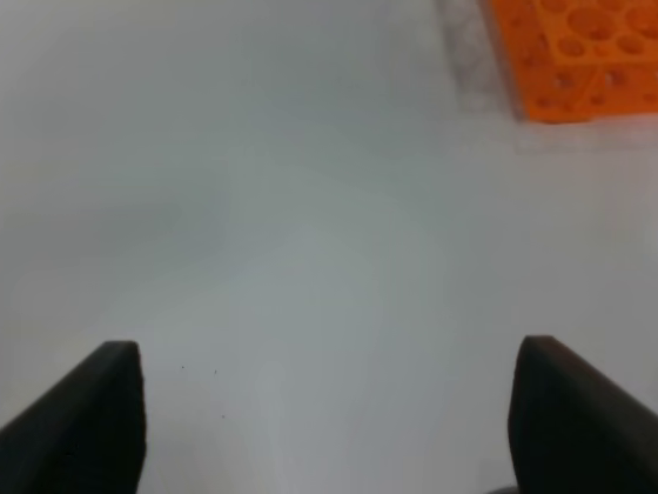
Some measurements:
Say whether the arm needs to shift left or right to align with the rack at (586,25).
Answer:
right
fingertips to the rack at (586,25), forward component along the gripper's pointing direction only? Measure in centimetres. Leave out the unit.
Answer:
33.3
